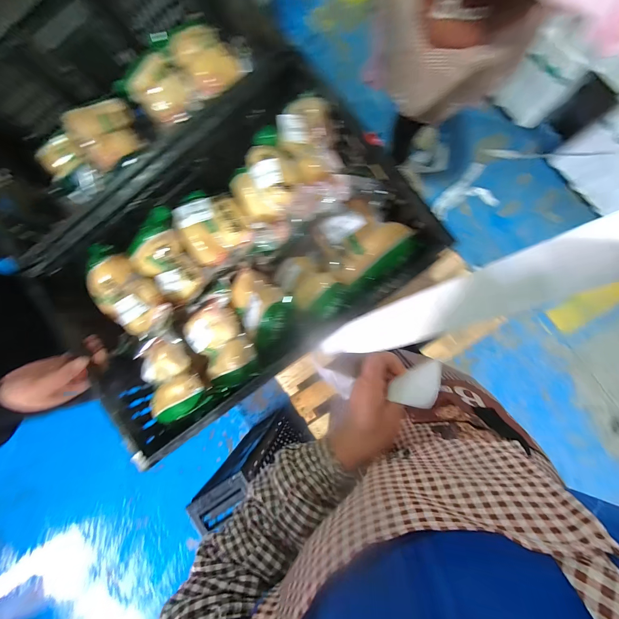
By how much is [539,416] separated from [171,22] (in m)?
1.890

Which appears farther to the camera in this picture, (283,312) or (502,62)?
(502,62)

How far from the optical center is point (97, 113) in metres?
0.626

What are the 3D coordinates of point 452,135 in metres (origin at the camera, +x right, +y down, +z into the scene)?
(0.650, -0.786, 1.250)

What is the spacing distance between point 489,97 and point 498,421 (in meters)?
1.407

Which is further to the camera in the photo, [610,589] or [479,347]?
[479,347]

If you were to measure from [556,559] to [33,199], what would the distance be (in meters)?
0.979

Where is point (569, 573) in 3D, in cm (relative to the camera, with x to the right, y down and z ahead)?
(13.3, 13.5, 14.1)

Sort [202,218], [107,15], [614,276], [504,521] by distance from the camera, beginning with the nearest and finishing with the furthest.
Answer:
[504,521]
[614,276]
[202,218]
[107,15]

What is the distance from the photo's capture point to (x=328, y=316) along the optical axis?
47.2 centimetres

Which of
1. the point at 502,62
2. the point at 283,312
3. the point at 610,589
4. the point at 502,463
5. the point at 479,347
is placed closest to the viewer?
the point at 610,589

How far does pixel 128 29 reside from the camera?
0.586 meters

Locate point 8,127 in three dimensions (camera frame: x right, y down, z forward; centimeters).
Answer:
(-64.4, -39.0, 59.1)

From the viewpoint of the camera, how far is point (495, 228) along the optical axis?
136.5 cm

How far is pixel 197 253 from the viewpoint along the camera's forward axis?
526 millimetres

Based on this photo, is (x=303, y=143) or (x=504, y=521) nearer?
(x=504, y=521)

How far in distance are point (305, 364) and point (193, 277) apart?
0.849 m

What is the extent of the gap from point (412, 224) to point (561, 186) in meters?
1.377

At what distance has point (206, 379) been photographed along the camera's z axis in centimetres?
51.9

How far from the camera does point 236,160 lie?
550 millimetres

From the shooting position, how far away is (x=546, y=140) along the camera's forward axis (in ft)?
3.832

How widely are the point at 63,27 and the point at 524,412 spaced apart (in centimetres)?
195.5

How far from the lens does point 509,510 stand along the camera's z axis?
178 millimetres
